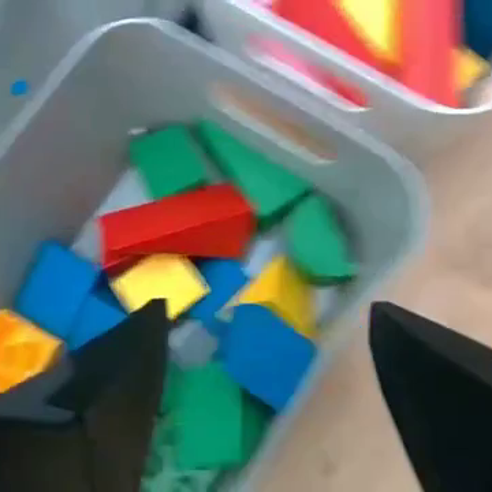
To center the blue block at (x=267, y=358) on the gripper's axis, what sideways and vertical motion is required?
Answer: right 0.3 cm and down 4.0 cm
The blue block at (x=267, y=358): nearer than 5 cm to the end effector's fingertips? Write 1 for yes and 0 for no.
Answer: 0
